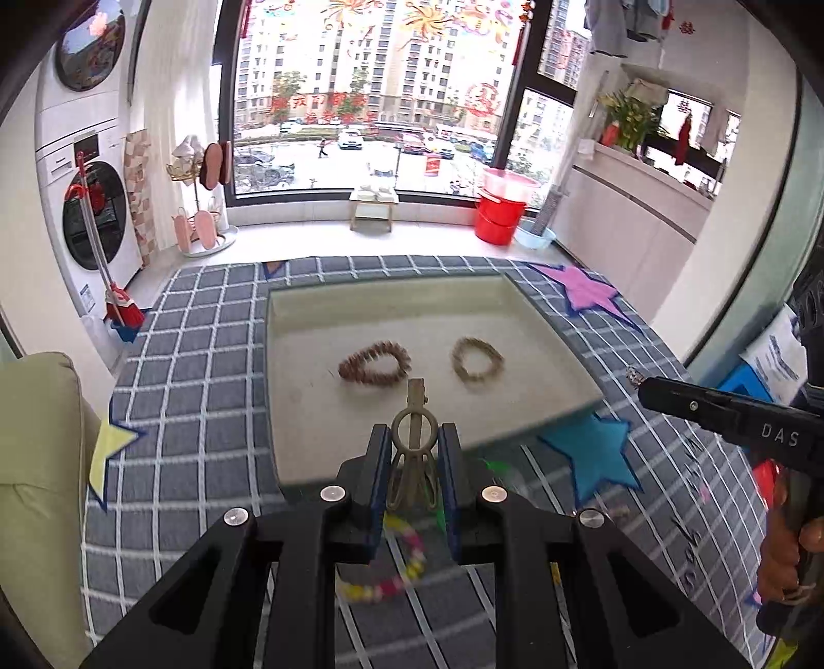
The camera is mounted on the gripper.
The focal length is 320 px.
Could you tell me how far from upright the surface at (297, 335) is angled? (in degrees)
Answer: Approx. 90°.
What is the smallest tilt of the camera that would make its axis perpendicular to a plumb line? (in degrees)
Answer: Approx. 41°.
